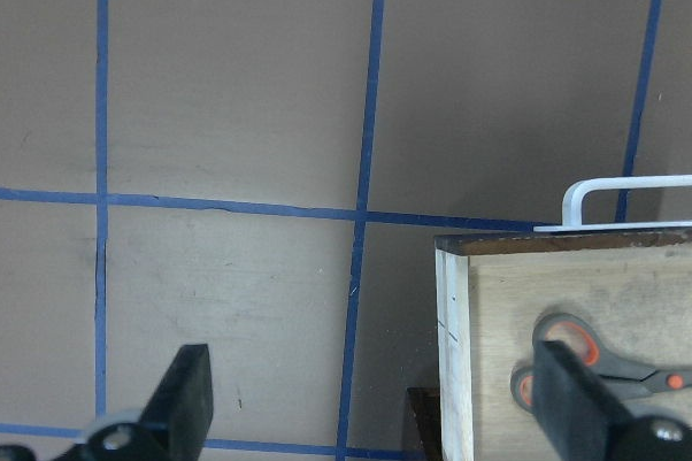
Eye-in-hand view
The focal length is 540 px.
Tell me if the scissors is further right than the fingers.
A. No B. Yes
B

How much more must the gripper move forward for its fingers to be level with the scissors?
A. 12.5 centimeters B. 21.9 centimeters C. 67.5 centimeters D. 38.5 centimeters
B

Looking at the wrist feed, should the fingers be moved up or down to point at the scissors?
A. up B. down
B

